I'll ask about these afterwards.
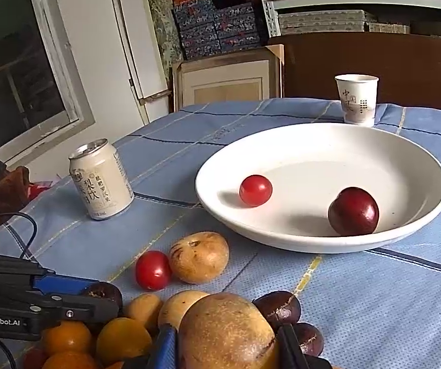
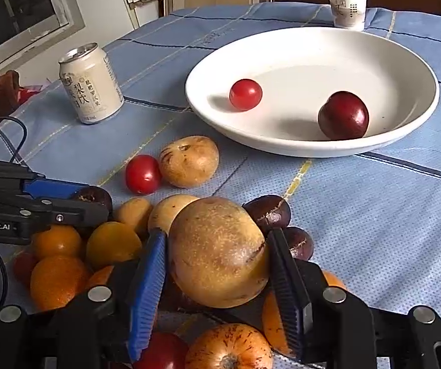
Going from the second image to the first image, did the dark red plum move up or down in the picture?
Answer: down
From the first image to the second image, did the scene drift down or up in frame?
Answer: up
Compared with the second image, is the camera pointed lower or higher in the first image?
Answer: higher
